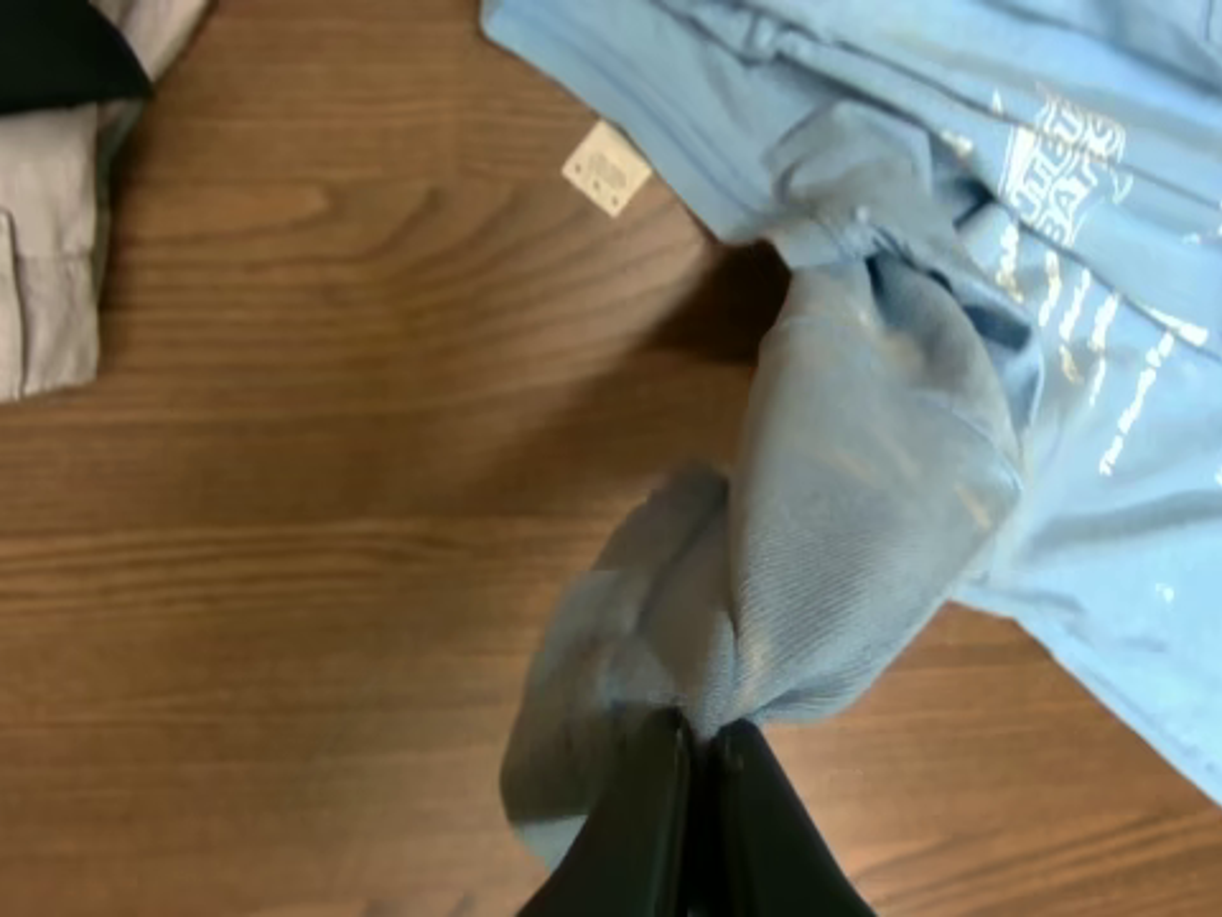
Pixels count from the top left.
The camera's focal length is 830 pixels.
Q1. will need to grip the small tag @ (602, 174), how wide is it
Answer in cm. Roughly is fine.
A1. 3 centimetres

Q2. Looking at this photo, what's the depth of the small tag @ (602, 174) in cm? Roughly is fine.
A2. 31 centimetres

